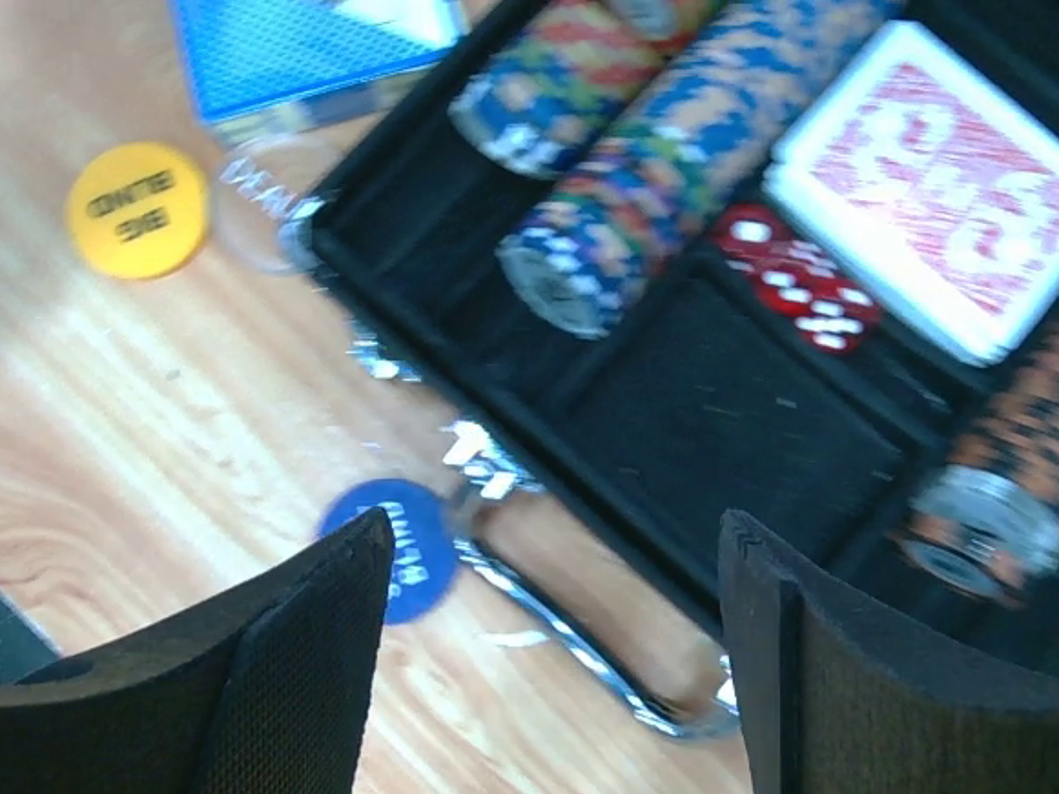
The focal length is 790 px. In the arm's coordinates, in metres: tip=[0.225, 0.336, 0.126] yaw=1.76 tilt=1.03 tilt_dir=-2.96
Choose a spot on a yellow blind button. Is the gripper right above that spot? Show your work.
Yellow blind button: pixel (137, 206)
Where the gripper would land: (563, 543)
Error right in the image: about -0.148 m
Error up in the image: about 0.114 m
Image right, in the arm's axes = (cos(yaw), sin(yaw)) = (cos(1.76), sin(1.76)) = (-0.188, 0.982)
Image up, in the arm's axes = (-sin(yaw), cos(yaw)) = (-0.982, -0.188)
Move = error right * image right + error up * image up = -0.148 * (-0.188, 0.982) + 0.114 * (-0.982, -0.188) = (-0.084, -0.167) m
Target = tip + move = (0.225, 0.336) + (-0.084, -0.167) = (0.141, 0.169) m
Distance to move = sqrt((-0.084)^2 + (-0.167)^2) = 0.187 m
Lined up (within 0.02 m)? 0.187 >= 0.02, so no
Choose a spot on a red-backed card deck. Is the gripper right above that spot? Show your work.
Red-backed card deck: pixel (926, 179)
Where the gripper would land: (563, 543)
Error right in the image: about 0.114 m
Error up in the image: about 0.114 m
Image right, in the arm's axes = (cos(yaw), sin(yaw)) = (cos(1.76), sin(1.76)) = (-0.188, 0.982)
Image up, in the arm's axes = (-sin(yaw), cos(yaw)) = (-0.982, -0.188)
Move = error right * image right + error up * image up = 0.114 * (-0.188, 0.982) + 0.114 * (-0.982, -0.188) = (-0.133, 0.091) m
Target = tip + move = (0.225, 0.336) + (-0.133, 0.091) = (0.092, 0.427) m
Distance to move = sqrt((-0.133)^2 + 0.091^2) = 0.161 m
Lined up (within 0.02 m)? 0.161 >= 0.02, so no
